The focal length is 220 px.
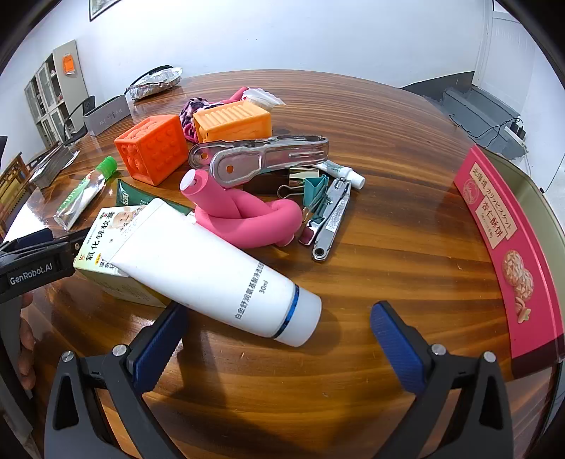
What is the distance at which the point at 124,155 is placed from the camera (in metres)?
0.168

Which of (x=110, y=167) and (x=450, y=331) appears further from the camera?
(x=110, y=167)

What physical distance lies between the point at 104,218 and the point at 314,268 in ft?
0.437

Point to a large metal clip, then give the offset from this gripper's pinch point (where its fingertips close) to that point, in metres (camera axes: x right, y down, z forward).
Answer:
(261,158), offset (-0.011, -0.088, 0.000)

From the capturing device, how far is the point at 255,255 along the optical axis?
13.7cm

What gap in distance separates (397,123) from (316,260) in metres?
0.312

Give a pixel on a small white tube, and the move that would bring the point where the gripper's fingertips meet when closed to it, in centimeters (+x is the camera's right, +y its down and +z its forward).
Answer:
(344, 171), offset (5.4, -9.4, 3.8)

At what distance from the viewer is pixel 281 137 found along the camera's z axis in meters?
0.153

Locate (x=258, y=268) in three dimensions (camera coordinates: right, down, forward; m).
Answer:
(-0.008, 0.012, 0.092)

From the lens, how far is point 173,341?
88mm

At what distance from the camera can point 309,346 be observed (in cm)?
10.3

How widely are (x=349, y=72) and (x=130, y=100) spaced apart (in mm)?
1585

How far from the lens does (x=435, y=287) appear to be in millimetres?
119

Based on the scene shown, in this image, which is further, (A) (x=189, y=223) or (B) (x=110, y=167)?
(B) (x=110, y=167)

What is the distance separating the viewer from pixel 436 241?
14.3 centimetres

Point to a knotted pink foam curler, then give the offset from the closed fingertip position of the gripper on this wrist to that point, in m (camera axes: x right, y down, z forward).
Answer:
[246,215], offset (-0.018, -0.050, -0.012)

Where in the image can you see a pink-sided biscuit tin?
(504, 247)

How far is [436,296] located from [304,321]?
101mm

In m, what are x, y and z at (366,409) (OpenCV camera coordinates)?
(0.046, 0.087, 0.080)

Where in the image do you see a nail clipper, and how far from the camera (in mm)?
(334, 220), 143 mm

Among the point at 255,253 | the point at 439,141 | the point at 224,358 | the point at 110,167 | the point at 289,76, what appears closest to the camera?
the point at 224,358

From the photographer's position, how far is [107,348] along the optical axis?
0.094 meters
